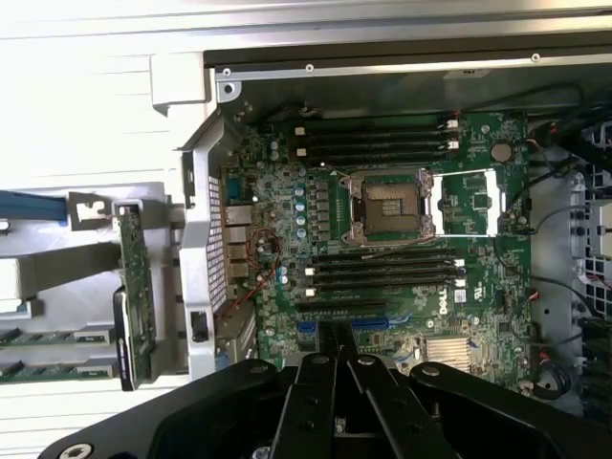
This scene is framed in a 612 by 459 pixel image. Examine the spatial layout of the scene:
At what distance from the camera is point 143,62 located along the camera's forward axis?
38.9cm

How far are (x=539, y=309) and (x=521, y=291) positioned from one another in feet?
0.124

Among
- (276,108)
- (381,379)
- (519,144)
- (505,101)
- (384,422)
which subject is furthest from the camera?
(519,144)

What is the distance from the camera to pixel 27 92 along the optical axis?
392 millimetres

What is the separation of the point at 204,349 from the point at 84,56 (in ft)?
1.127

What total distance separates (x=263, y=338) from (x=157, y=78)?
26.2 centimetres

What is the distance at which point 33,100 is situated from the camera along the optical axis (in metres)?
0.392

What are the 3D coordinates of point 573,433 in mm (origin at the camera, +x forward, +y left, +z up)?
(78, -56, -42)

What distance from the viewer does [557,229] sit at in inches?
15.57

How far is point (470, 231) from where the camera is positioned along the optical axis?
1.242 ft

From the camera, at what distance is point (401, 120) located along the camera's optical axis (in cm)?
37.3

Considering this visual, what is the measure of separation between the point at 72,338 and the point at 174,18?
1.133 ft

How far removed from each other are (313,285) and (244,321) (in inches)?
3.25

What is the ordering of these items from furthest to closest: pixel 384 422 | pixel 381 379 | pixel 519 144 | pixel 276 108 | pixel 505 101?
pixel 519 144, pixel 505 101, pixel 276 108, pixel 381 379, pixel 384 422

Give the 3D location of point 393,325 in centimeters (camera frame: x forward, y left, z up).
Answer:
(38.3, -9.0, -9.3)

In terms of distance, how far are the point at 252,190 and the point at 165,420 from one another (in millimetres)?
307

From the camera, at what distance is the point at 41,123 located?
0.395 meters

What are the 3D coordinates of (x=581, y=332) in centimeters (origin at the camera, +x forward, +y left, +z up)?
(35.0, -26.0, -9.3)

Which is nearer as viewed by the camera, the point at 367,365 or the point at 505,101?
the point at 367,365

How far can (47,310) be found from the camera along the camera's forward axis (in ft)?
1.304

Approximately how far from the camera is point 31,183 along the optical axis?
1.306 feet

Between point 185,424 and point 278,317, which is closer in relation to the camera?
point 185,424

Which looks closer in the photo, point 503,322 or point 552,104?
point 552,104
